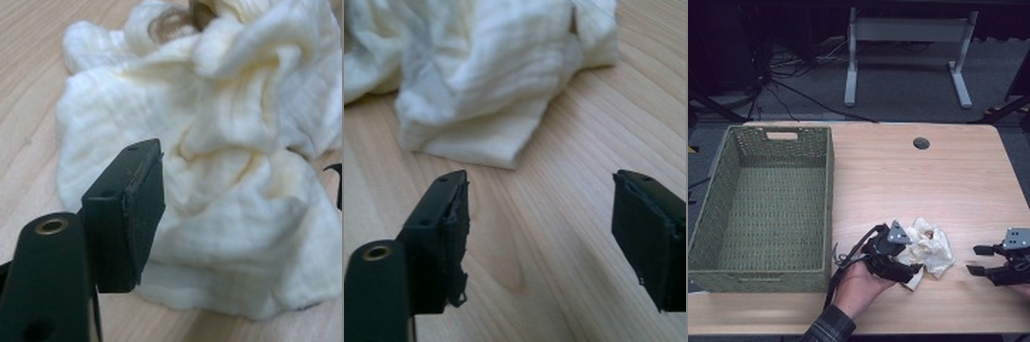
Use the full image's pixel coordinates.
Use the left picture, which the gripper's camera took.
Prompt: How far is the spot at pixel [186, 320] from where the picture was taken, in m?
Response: 0.127

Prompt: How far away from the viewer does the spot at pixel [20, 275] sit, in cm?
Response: 6.2

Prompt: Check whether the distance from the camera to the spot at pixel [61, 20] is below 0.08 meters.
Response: Nope

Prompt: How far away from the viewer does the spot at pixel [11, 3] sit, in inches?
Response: 8.0

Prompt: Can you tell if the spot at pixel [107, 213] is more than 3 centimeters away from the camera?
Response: Yep

